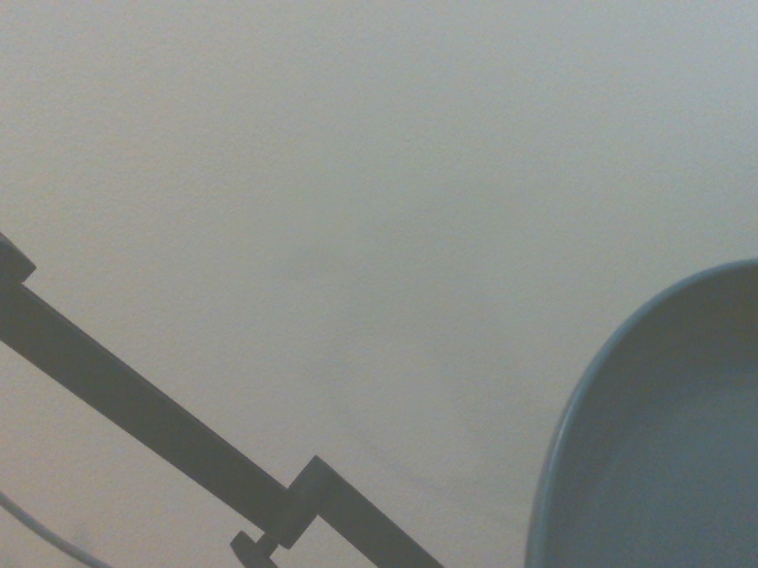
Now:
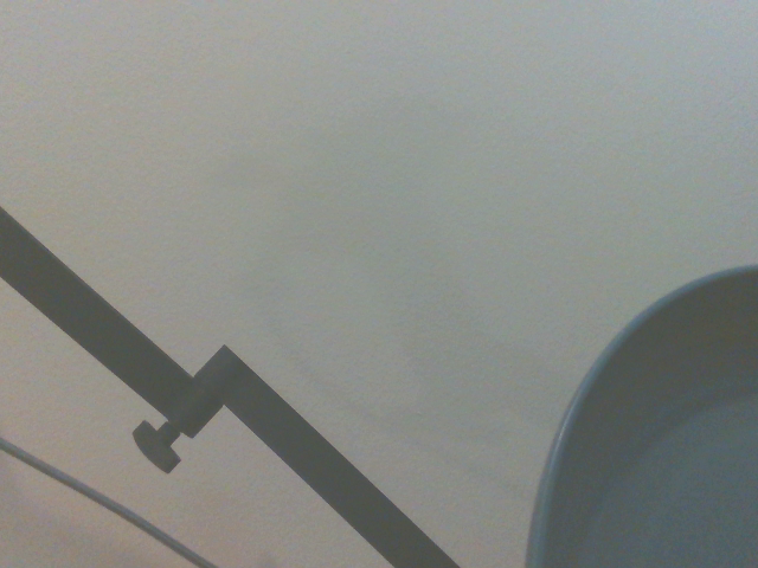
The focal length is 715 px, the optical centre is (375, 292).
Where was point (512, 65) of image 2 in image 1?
[562, 143]
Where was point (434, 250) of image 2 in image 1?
[489, 325]
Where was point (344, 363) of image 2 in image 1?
[406, 439]
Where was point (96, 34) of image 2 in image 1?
[162, 135]
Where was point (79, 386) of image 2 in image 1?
[157, 480]
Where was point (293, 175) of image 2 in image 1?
[355, 262]
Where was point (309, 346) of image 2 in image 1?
[373, 425]
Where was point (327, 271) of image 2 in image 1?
[389, 353]
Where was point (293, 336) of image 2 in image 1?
[358, 417]
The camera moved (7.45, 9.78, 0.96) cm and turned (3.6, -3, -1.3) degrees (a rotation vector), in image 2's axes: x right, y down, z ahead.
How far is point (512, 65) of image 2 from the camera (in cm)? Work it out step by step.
Match in image 1: (562, 143)
Lens distortion: small
Without the rotation = (562, 143) rotated by (-3.6, 3, 1.3) degrees = (603, 192)
Shift in y = 192 - 65 = 127 px
Pixels from centre = 192 - 292 = -100 px
Depth = (focal length * move down - pixels from centre * move ahead) / shift = (715 * 9.78 - (-100) * 0.96) / 127 = (6992.7 - (-96)) / 127 = 7088.7 / 127 = 55.8 cm
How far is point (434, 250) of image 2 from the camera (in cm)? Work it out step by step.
Match in image 1: (489, 325)
Lens distortion: small
Without the rotation = (489, 325) rotated by (-3.6, 3, 1.3) degrees = (527, 374)
Shift in y = 374 - 250 = 124 px
Pixels from centre = 374 - 292 = 82 px
Depth = (focal length * move down - pixels from centre * move ahead) / shift = (715 * 9.78 - 82 * 0.96) / 124 = (6992.7 - 78.72) / 124 = 6913.98 / 124 = 55.8 cm
